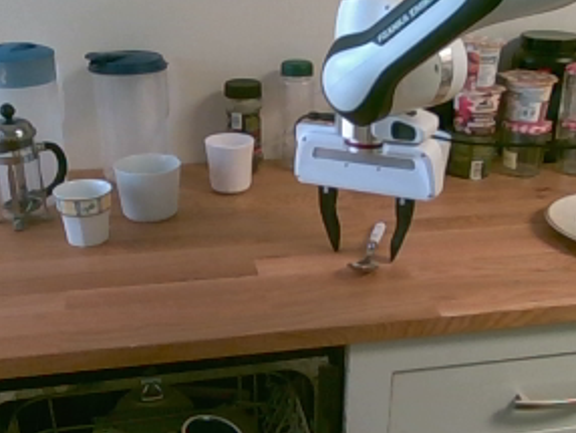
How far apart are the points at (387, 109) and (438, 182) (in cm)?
18.0
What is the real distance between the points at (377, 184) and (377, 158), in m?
0.035
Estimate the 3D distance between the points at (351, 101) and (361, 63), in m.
0.043
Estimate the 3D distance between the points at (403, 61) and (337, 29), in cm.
19.3
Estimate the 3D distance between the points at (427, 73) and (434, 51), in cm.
9.1
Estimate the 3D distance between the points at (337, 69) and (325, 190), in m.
0.258
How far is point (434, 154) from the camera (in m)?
1.006
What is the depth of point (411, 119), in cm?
99.9
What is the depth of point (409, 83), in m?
0.873
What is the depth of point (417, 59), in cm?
80.4
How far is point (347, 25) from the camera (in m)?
0.962
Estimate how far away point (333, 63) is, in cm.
87.3
